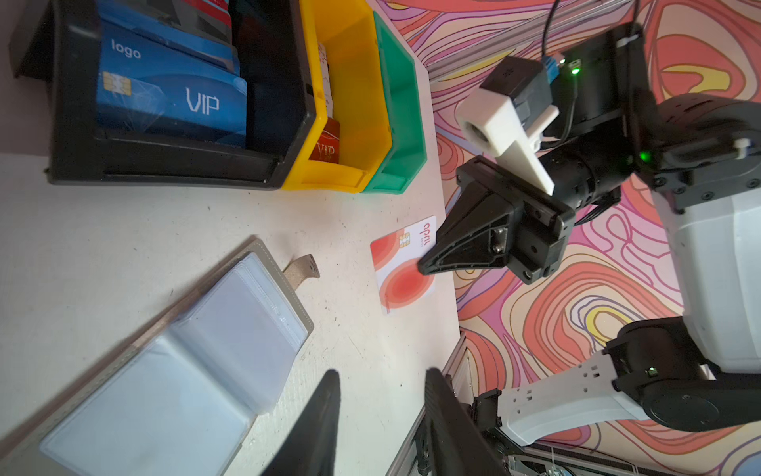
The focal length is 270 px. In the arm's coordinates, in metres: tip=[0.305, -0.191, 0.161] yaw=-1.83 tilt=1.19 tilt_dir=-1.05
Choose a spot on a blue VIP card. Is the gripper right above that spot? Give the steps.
Blue VIP card: at (165, 93)
Going straight down, the gripper lands at: (175, 356)
Gap right in the image: about -0.036 m
Gap up in the image: about 0.143 m
Image right, in the arm's axes = (cos(yaw), sin(yaw)) = (cos(-1.83), sin(-1.83)) = (-0.256, -0.967)
Image up, in the arm's axes = (-sin(yaw), cos(yaw)) = (0.967, -0.256)
Move = gap right * image right + gap up * image up = -0.036 * (-0.256, -0.967) + 0.143 * (0.967, -0.256) = (0.147, -0.002) m
New position = tip + move = (0.305, -0.191) + (0.147, -0.002) = (0.452, -0.193) m
Length of the move = sqrt(0.147^2 + (-0.002)^2) = 0.147 m
Lined up (within 0.02 m)? 0.147 >= 0.02, so no
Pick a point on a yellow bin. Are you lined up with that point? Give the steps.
Yellow bin: at (339, 23)
Going straight down, the gripper lands at: (175, 356)
Gap right in the image: about 0.083 m
Gap up in the image: about 0.300 m
Image right, in the arm's axes = (cos(yaw), sin(yaw)) = (cos(-1.83), sin(-1.83)) = (-0.256, -0.967)
Image up, in the arm's axes = (-sin(yaw), cos(yaw)) = (0.967, -0.256)
Move = gap right * image right + gap up * image up = 0.083 * (-0.256, -0.967) + 0.300 * (0.967, -0.256) = (0.269, -0.157) m
New position = tip + move = (0.305, -0.191) + (0.269, -0.157) = (0.574, -0.348) m
Length of the move = sqrt(0.269^2 + (-0.157)^2) = 0.311 m
Lined up (within 0.02 m)? 0.311 >= 0.02, so no
